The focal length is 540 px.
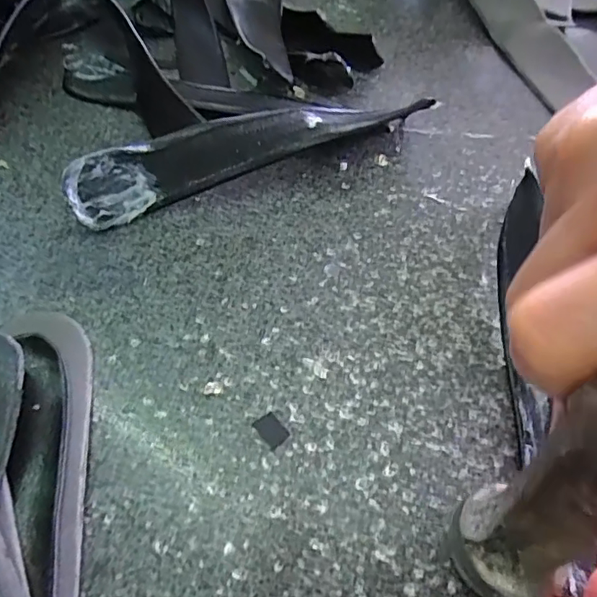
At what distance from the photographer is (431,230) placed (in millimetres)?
229

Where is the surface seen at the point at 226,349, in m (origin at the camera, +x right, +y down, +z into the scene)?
(-0.025, 0.018, 0.186)

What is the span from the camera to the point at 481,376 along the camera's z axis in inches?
7.35

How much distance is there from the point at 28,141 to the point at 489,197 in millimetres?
210

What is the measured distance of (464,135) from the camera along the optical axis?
0.271 meters

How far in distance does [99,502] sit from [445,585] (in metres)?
0.099

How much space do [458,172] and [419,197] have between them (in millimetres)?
29

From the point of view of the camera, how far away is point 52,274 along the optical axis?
20.0cm

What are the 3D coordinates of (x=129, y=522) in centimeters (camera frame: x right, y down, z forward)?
(-4.7, 6.3, 15.1)

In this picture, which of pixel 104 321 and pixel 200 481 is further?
pixel 104 321

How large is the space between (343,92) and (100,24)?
142 millimetres

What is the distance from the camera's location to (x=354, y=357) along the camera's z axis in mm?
188

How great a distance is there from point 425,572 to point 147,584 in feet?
0.246

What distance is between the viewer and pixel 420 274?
21.3 cm

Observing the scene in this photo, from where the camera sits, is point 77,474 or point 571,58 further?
point 571,58

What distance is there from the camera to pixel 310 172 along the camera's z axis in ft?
0.807

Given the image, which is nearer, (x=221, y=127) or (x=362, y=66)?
(x=221, y=127)

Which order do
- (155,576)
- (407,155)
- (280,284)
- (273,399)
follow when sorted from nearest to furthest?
(155,576), (273,399), (280,284), (407,155)

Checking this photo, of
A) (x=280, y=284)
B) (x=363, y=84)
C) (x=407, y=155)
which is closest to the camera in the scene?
(x=280, y=284)

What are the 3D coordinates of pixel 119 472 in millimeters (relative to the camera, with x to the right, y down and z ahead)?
(-53, 51, 159)

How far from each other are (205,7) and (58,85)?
95 millimetres

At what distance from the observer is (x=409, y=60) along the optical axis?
0.317m

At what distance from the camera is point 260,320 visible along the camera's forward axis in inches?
7.66
